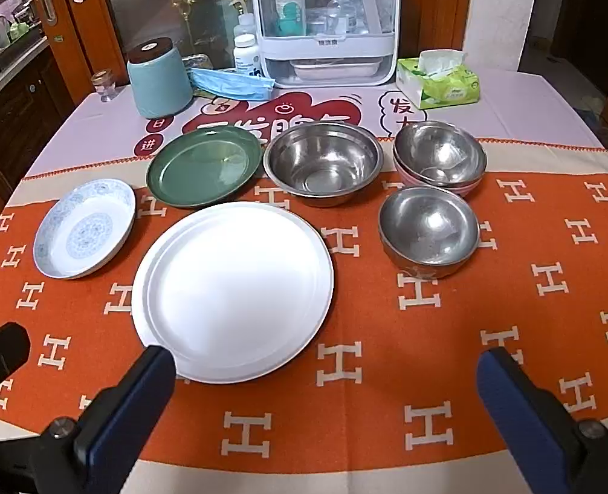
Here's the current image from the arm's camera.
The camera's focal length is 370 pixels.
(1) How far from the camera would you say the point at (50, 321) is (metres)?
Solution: Approximately 0.391 metres.
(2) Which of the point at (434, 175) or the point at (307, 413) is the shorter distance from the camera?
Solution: The point at (307, 413).
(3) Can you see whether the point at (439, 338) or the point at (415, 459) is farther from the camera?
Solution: The point at (439, 338).
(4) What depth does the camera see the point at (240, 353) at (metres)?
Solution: Approximately 0.355 metres.
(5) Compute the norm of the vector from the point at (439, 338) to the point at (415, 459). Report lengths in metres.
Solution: Approximately 0.126 metres.
